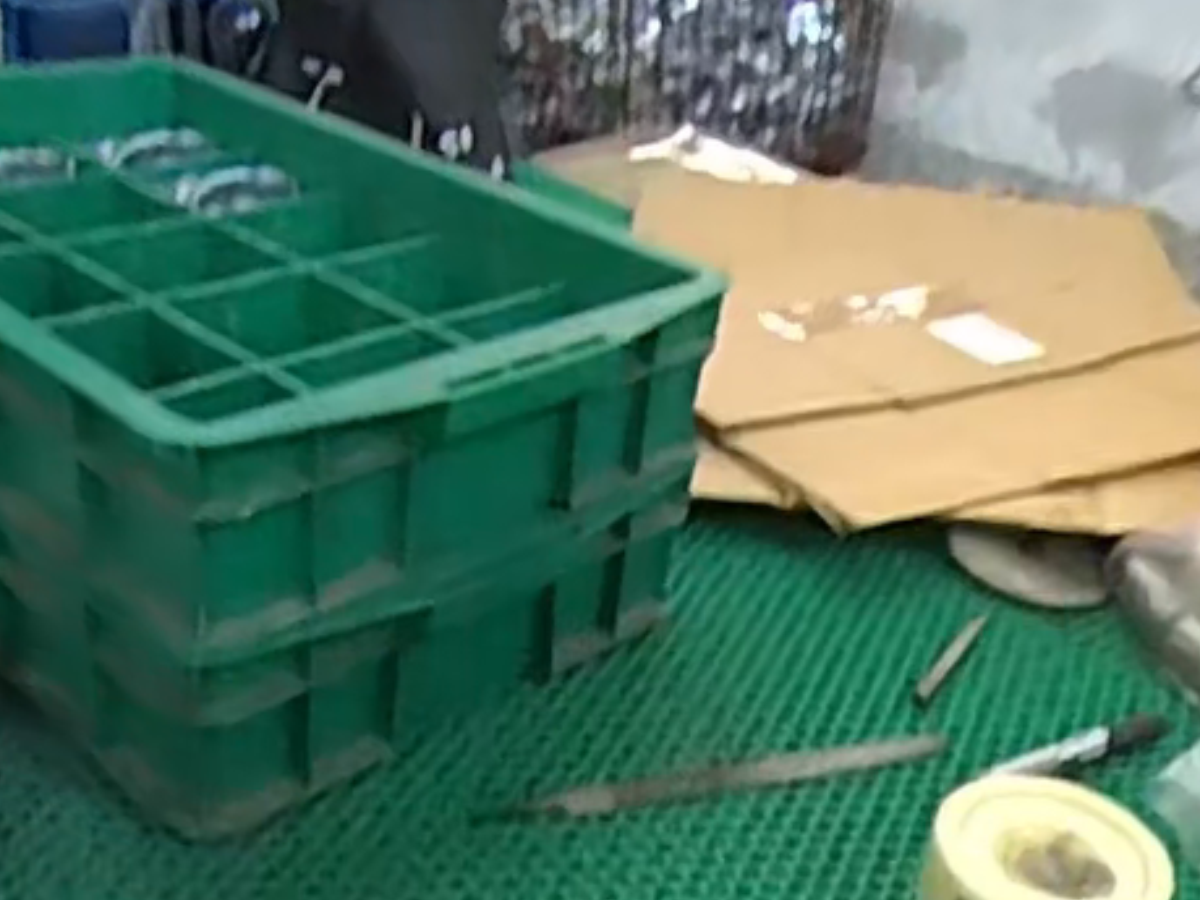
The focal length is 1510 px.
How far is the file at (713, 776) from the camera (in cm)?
73.0
